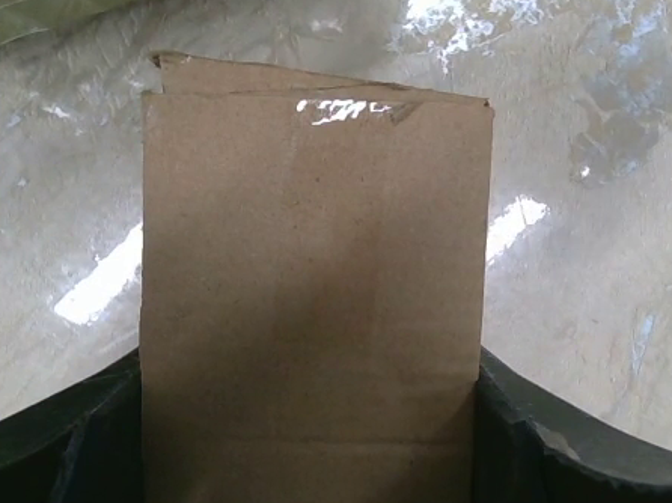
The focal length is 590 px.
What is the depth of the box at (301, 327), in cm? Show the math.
Physical size ~ 6.0 cm
Edges: (141, 324), (480, 331)
Apparent size = sqrt((480 - 141)**2 + (331 - 324)**2) = 339 px
Distance from the camera = focal length * physical size / apparent size = 590 * 6.0 / 339 = 10.4 cm
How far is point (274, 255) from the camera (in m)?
0.102
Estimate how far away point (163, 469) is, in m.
0.106
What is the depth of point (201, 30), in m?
0.204
